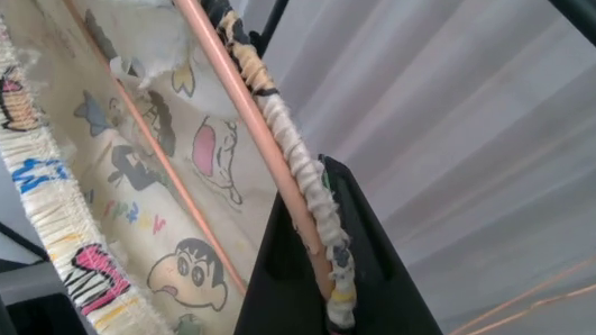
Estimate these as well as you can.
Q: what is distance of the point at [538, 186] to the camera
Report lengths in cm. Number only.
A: 88.7
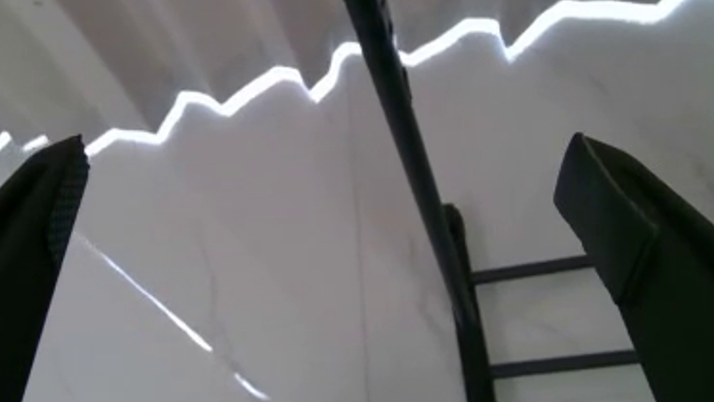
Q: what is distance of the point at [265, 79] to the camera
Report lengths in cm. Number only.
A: 114.7
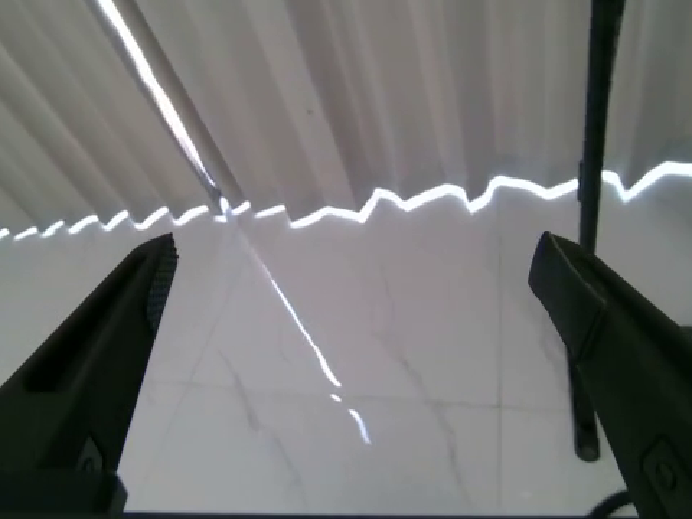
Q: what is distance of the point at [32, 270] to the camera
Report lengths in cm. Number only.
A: 159.5
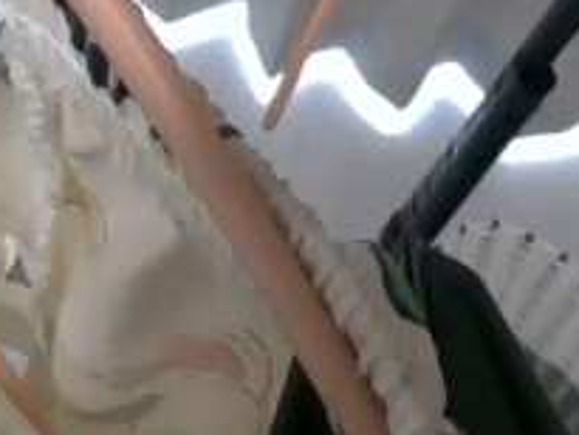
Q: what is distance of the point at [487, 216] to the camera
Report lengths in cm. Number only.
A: 132.8
